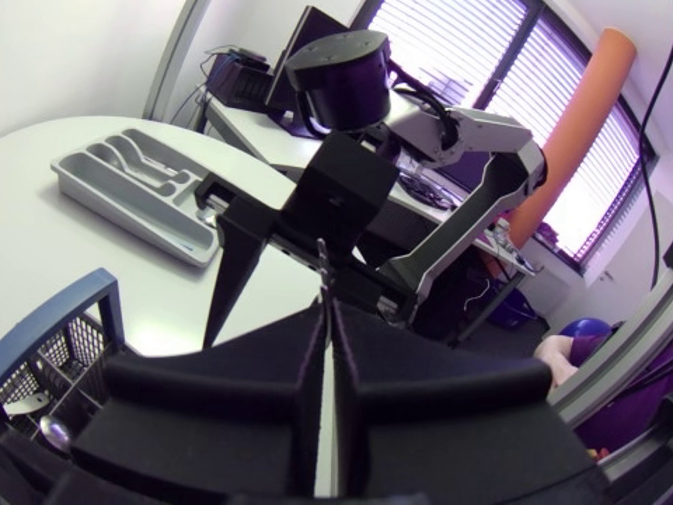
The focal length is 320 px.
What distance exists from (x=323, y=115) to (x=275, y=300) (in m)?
0.397

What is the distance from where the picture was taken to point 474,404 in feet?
0.133

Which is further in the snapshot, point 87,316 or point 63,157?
point 63,157

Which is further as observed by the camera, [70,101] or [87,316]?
[70,101]

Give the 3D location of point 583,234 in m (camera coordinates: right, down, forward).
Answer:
(2.664, -0.130, 2.662)

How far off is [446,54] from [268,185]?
1.975 m

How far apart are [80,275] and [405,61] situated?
236.4 centimetres

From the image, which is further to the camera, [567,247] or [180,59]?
[567,247]

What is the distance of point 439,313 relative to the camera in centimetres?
176.8

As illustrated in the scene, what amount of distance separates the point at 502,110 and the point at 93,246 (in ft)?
8.864

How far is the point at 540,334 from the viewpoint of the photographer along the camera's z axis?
290.5 centimetres

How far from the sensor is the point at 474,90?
6.805ft

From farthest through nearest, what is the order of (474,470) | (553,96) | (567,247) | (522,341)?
(567,247)
(522,341)
(553,96)
(474,470)

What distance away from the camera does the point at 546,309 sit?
306.0 cm

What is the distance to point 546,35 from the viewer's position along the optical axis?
173.4cm

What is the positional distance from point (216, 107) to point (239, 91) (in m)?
0.121

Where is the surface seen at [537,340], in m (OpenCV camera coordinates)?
(2.091, 0.949, 2.754)

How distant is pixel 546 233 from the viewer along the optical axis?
8.761 feet

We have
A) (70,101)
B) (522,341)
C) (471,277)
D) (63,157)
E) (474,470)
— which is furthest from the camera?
(522,341)

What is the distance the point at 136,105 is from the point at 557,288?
390.6 centimetres

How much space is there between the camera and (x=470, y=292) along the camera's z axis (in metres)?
1.662

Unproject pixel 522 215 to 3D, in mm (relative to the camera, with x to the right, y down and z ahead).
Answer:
(1327, -243, 1983)

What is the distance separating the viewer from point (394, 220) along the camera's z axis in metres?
2.635
